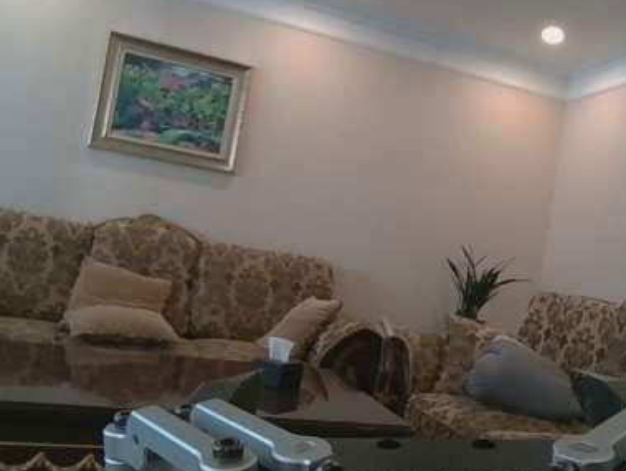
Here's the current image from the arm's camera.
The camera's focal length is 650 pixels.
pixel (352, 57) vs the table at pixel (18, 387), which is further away Pixel (352, 57)
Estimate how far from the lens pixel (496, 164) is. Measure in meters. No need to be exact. 4.47 m
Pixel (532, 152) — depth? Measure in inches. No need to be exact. 179 in
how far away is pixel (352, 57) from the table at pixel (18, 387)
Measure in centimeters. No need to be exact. 308 cm
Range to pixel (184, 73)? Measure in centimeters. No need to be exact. 393 cm
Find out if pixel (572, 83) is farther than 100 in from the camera Yep
